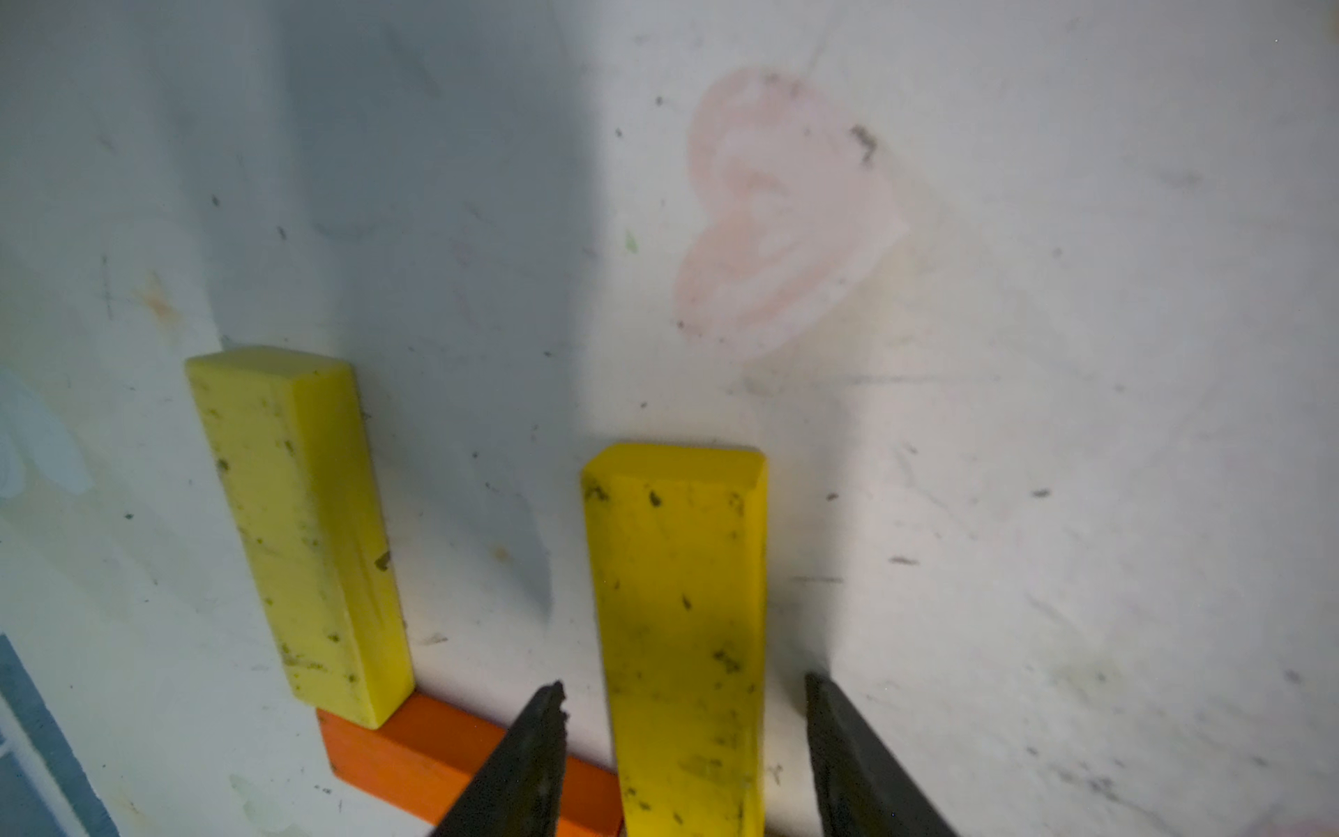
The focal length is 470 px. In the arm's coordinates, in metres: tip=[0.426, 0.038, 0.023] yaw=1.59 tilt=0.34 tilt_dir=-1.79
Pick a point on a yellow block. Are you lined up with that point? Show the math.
Yellow block: at (276, 402)
Going straight down, the gripper lands at: (679, 702)
Offset right in the picture ≈ -0.079 m
Offset up in the picture ≈ 0.055 m
Picture right, in the arm's axes = (cos(yaw), sin(yaw)) = (cos(1.59), sin(1.59)) = (-0.019, 1.000)
Picture up, in the arm's axes = (-sin(yaw), cos(yaw)) = (-1.000, -0.019)
Move = offset right × picture right + offset up × picture up = -0.079 × (-0.019, 1.000) + 0.055 × (-1.000, -0.019) = (-0.053, -0.080) m
New position = tip + move = (0.426, 0.038) + (-0.053, -0.080) = (0.373, -0.042) m
Distance to move = √((-0.053)² + (-0.080)²) = 0.096 m
Lined up (within 0.02 m)? 0.096 ≥ 0.02, so no
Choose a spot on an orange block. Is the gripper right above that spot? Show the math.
Orange block: at (415, 759)
Going straight down, the gripper lands at: (679, 702)
Offset right in the picture ≈ -0.068 m
Offset up in the picture ≈ -0.034 m
Picture right, in the arm's axes = (cos(yaw), sin(yaw)) = (cos(1.59), sin(1.59)) = (-0.019, 1.000)
Picture up, in the arm's axes = (-sin(yaw), cos(yaw)) = (-1.000, -0.019)
Move = offset right × picture right + offset up × picture up = -0.068 × (-0.019, 1.000) + (-0.034) × (-1.000, -0.019) = (0.035, -0.067) m
New position = tip + move = (0.426, 0.038) + (0.035, -0.067) = (0.461, -0.029) m
Distance to move = √(0.035² + (-0.067)²) = 0.076 m
Lined up (within 0.02 m)? 0.076 ≥ 0.02, so no
